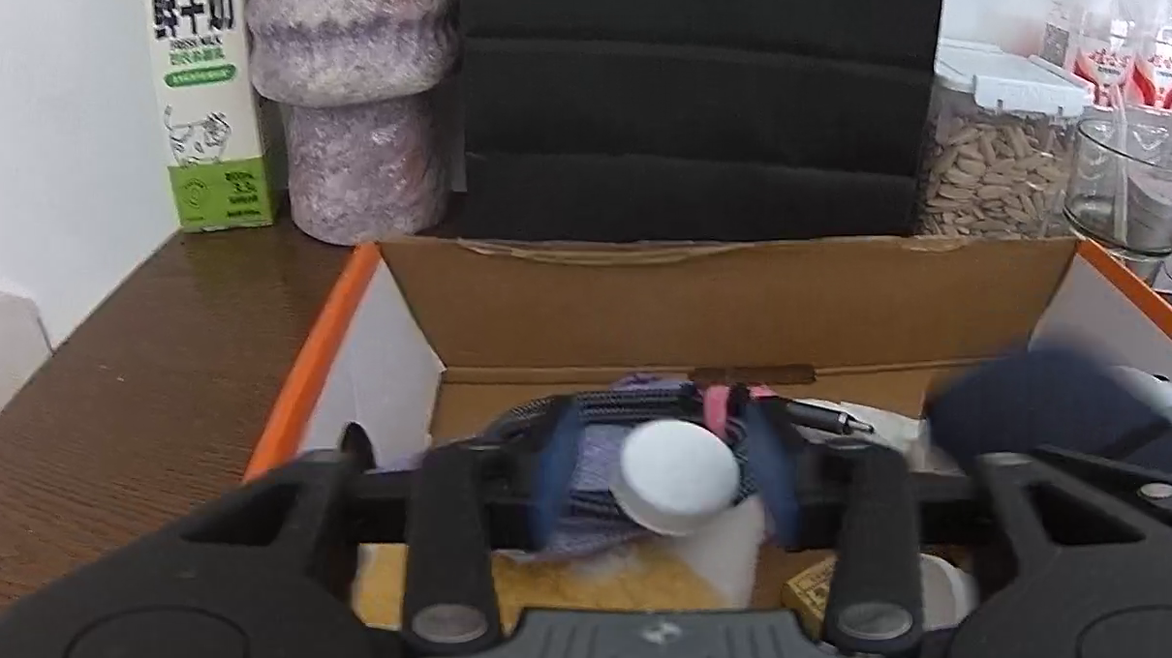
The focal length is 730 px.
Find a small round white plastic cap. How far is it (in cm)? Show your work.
Pixel: (678, 474)
Endpoints: (621, 451), (730, 505)
Size in the image = √((730 − 621)² + (505 − 451)²) = 122 px
Actual size ≈ 2.5 cm
Depth = focal length × actual size ÷ size in the image = 730 × 2.5 ÷ 122 = 15.0 cm
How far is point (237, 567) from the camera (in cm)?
6.0
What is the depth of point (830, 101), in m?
0.377
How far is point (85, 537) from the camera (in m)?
0.193
